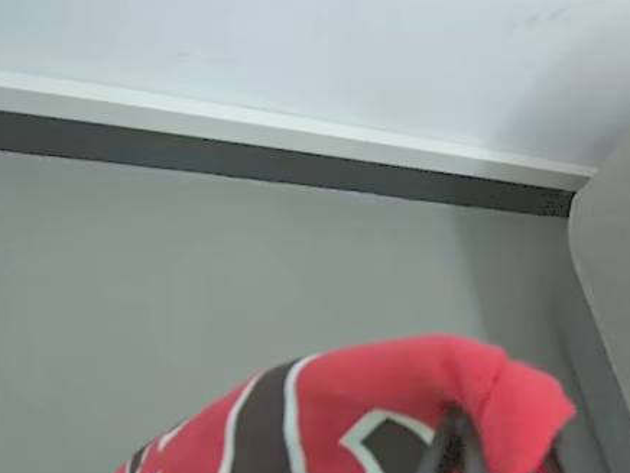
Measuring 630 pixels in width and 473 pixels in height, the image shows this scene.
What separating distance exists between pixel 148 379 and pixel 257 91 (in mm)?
232

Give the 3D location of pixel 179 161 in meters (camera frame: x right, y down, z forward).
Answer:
(-0.105, -0.058, 0.628)

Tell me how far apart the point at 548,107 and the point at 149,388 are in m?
0.409

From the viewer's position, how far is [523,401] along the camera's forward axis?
0.280 ft

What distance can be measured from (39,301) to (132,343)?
6.5 cm

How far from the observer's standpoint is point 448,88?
1.988ft

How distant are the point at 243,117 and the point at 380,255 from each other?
6.36 inches

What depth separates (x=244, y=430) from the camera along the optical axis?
0.394ft

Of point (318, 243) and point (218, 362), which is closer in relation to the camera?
point (218, 362)

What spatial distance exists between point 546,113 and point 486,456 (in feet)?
1.981

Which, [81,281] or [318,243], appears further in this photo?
[318,243]

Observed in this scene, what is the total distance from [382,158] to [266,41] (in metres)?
0.144

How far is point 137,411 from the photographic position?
1.635 feet

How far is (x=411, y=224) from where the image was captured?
0.681 m

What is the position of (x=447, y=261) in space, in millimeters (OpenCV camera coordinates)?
(124, 22, 667)

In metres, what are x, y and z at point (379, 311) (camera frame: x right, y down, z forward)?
(0.054, 0.064, 0.608)

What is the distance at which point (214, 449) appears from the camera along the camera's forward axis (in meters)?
0.125

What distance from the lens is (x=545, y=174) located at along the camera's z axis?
690 mm

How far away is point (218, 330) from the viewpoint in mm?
555

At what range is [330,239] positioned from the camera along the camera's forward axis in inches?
25.23
